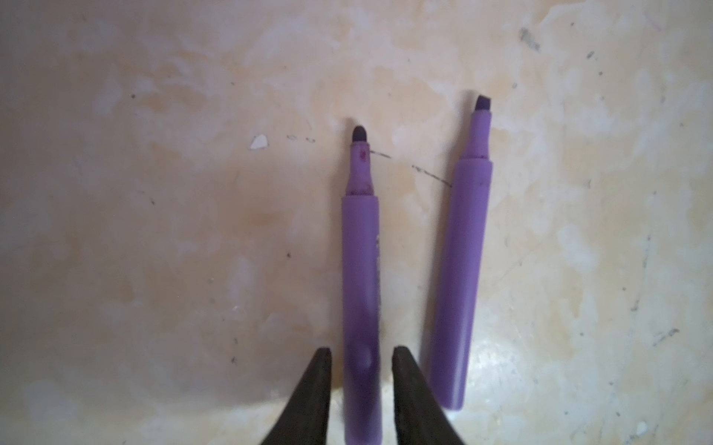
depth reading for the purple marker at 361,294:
9.4 cm.
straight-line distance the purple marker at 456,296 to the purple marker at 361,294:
3.9 cm.
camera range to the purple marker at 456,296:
10.0 cm.
